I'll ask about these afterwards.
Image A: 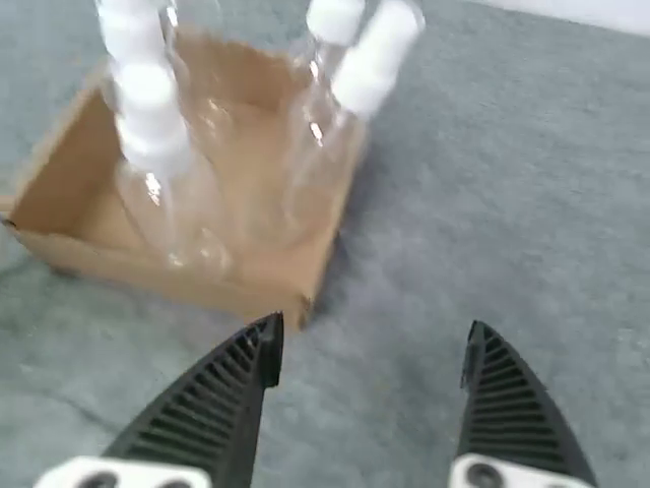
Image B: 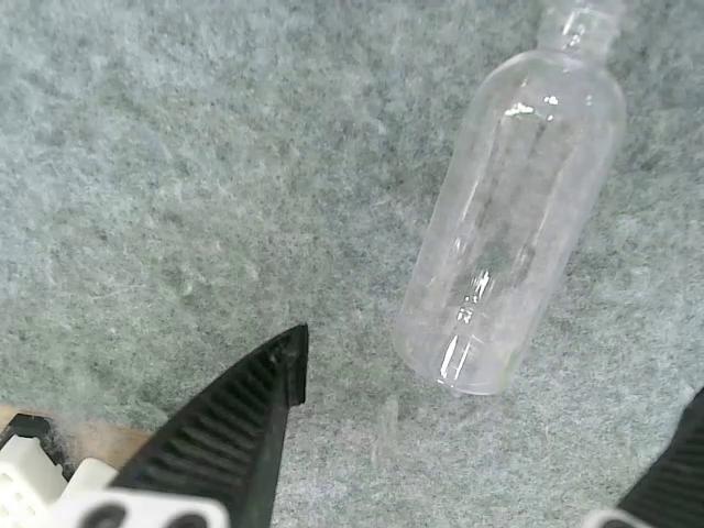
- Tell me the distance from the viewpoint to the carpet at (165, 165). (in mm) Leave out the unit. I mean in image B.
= 163
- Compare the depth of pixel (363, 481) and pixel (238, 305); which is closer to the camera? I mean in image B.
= pixel (238, 305)
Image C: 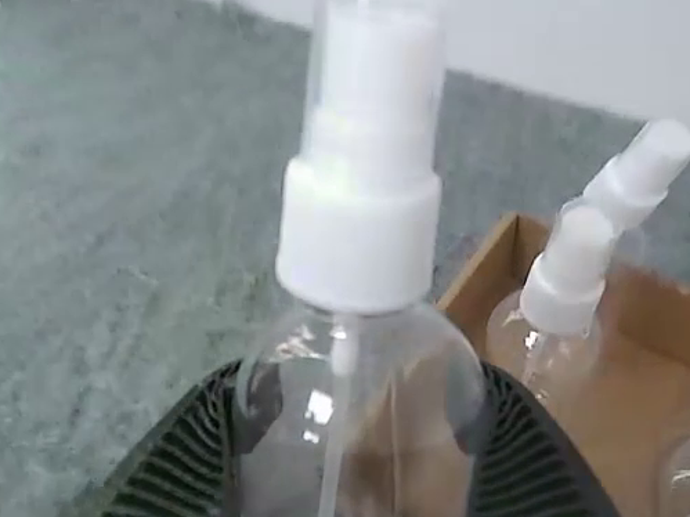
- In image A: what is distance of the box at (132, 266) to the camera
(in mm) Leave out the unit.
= 240
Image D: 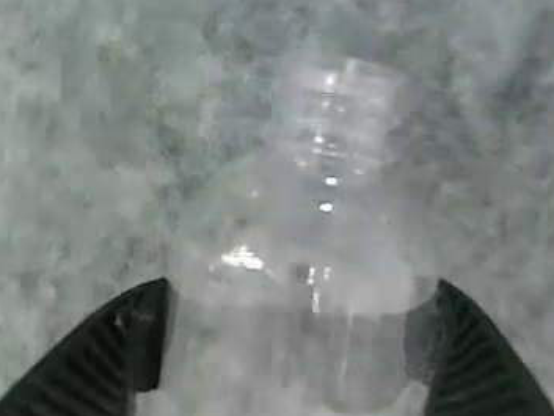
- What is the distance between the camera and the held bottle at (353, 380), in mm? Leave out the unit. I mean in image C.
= 100
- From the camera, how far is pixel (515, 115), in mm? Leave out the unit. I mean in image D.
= 129
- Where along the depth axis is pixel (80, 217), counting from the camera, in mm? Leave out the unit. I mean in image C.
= 447
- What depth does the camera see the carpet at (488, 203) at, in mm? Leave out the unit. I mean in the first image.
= 305
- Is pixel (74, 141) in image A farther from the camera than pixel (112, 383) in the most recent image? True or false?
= True
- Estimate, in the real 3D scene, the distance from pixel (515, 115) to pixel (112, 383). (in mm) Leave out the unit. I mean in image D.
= 83
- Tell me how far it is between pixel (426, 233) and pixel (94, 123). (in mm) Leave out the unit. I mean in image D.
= 64
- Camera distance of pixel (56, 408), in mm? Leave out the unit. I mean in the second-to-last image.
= 346
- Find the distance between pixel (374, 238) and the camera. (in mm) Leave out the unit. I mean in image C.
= 92
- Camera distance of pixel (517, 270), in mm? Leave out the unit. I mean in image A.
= 283
